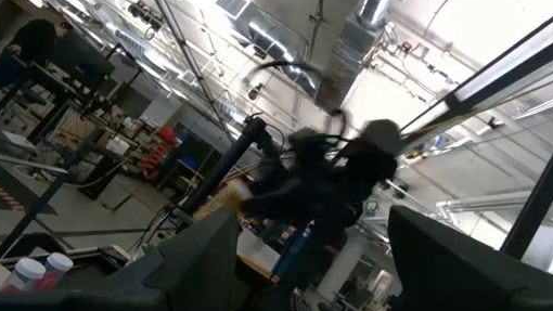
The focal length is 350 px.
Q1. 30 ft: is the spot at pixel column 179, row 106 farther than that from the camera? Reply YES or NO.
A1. NO

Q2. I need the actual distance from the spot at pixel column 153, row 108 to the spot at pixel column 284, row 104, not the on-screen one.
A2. roughly 5.4 ft

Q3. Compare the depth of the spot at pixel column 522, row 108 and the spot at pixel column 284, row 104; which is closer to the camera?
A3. the spot at pixel column 522, row 108

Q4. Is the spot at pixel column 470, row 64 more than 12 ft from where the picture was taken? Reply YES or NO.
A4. NO

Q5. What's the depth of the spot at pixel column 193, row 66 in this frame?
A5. roughly 14.4 ft

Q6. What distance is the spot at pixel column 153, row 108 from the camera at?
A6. roughly 14.3 ft

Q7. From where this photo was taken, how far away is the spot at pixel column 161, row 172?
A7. roughly 14.1 ft

